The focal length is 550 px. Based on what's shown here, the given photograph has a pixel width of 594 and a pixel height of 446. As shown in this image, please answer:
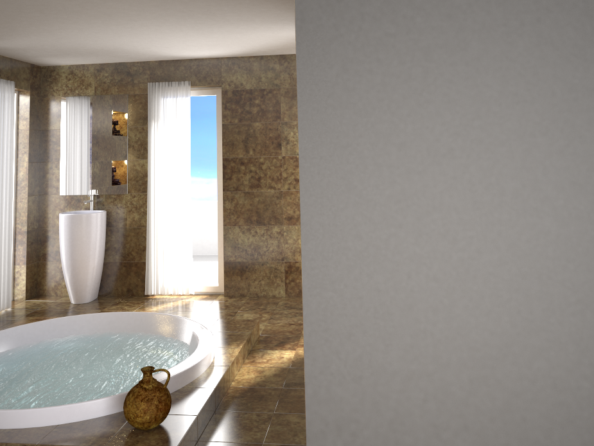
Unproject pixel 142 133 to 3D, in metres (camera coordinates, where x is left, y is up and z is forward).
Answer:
(1.67, 0.95, 5.93)

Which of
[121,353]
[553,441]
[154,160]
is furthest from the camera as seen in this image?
[154,160]

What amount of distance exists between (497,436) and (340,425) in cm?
50

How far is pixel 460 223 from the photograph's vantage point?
74.3 inches

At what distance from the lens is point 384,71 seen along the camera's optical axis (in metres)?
1.85

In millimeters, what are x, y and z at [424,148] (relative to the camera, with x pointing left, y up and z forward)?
(-430, 248, 1871)

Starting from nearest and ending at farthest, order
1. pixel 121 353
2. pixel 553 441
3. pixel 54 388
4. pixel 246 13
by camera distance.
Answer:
pixel 553 441 → pixel 54 388 → pixel 246 13 → pixel 121 353

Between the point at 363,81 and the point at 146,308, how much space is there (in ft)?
14.2

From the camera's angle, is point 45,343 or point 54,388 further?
point 45,343

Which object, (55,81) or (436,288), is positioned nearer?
(436,288)

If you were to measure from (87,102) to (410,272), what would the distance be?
5058mm

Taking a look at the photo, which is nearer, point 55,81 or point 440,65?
point 440,65

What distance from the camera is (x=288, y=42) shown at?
5.01 meters

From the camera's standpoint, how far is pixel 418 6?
1.81 meters

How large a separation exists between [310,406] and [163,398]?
3.85 ft

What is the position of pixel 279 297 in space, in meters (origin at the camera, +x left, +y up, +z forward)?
(0.18, -0.73, 5.92)

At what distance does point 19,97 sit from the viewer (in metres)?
5.84

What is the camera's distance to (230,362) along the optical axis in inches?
150

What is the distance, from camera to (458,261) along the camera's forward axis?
6.25ft

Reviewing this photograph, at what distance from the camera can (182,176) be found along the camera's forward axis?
5889 millimetres

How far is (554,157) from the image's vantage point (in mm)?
1823

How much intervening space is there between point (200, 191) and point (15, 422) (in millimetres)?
18101

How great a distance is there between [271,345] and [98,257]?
2.34 metres
